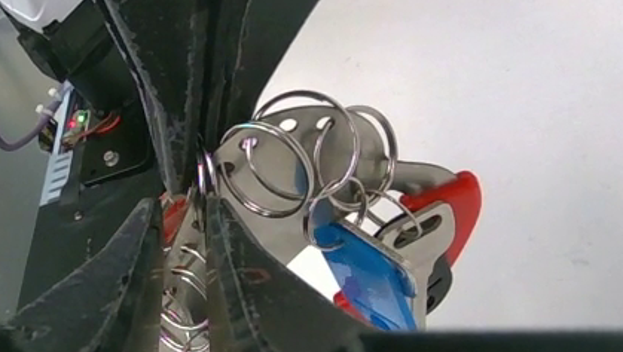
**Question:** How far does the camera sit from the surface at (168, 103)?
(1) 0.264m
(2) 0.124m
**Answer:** (2) 0.124m

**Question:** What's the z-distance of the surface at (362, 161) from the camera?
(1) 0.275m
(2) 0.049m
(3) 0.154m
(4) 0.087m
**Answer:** (3) 0.154m

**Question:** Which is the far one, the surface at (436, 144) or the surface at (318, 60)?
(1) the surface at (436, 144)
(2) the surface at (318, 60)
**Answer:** (2) the surface at (318, 60)

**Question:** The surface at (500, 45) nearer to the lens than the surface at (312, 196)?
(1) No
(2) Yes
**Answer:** (1) No

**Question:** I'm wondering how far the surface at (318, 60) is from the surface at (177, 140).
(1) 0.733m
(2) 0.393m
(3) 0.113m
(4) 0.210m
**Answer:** (2) 0.393m

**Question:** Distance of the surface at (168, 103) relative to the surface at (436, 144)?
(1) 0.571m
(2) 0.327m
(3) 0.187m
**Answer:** (2) 0.327m

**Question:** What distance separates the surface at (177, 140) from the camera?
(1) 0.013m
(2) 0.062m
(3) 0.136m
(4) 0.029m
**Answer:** (3) 0.136m

